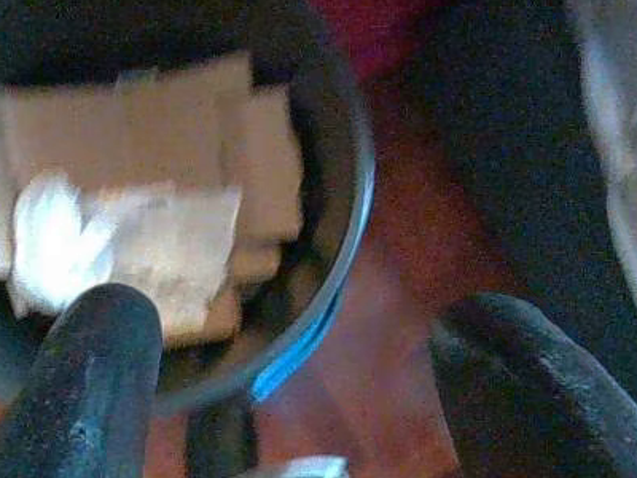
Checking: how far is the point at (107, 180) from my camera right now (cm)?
49.1
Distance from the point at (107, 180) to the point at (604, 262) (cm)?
39.9
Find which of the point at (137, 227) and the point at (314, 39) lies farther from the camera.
point at (137, 227)
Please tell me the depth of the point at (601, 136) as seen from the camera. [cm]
48.0
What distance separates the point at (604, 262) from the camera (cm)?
53.8
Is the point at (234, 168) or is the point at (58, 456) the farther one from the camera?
point at (234, 168)
